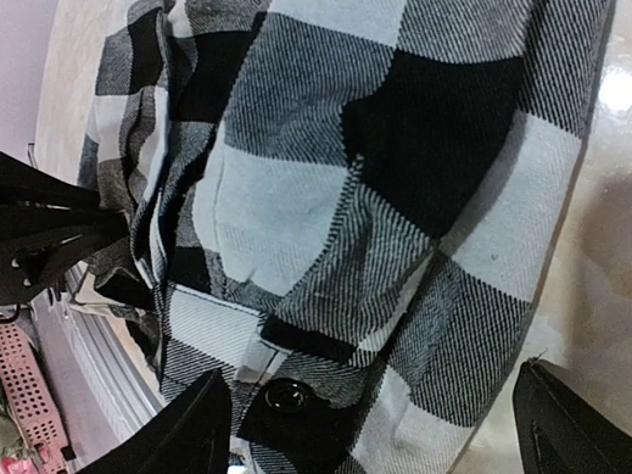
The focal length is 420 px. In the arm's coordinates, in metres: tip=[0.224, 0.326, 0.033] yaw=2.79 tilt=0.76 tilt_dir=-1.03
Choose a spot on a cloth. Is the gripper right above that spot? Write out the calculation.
Cloth: pixel (337, 127)
Spot straight below the gripper: (392, 381)
Gap right in the image: about -0.001 m
Gap up in the image: about 0.064 m
Image right, in the arm's axes = (cos(yaw), sin(yaw)) = (cos(2.79), sin(2.79)) = (-0.939, 0.344)
Image up, in the arm's axes = (-sin(yaw), cos(yaw)) = (-0.344, -0.939)
Move = gap right * image right + gap up * image up = -0.001 * (-0.939, 0.344) + 0.064 * (-0.344, -0.939) = (-0.021, -0.060) m
New position = tip + move = (0.224, 0.326) + (-0.021, -0.060) = (0.203, 0.266) m
Length of the move = sqrt((-0.021)^2 + (-0.060)^2) = 0.064 m
Lined up (within 0.02 m)? 0.064 >= 0.02, so no
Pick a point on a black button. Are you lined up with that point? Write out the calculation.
Black button: pixel (286, 395)
Spot straight below the gripper: (392, 381)
Gap right in the image: about -0.024 m
Gap up in the image: about -0.005 m
Image right, in the arm's axes = (cos(yaw), sin(yaw)) = (cos(2.79), sin(2.79)) = (-0.939, 0.344)
Image up, in the arm's axes = (-sin(yaw), cos(yaw)) = (-0.344, -0.939)
Move = gap right * image right + gap up * image up = -0.024 * (-0.939, 0.344) + (-0.005) * (-0.344, -0.939) = (0.024, -0.004) m
New position = tip + move = (0.224, 0.326) + (0.024, -0.004) = (0.248, 0.322) m
Length of the move = sqrt(0.024^2 + (-0.004)^2) = 0.024 m
Lined up (within 0.02 m)? 0.024 >= 0.02, so no
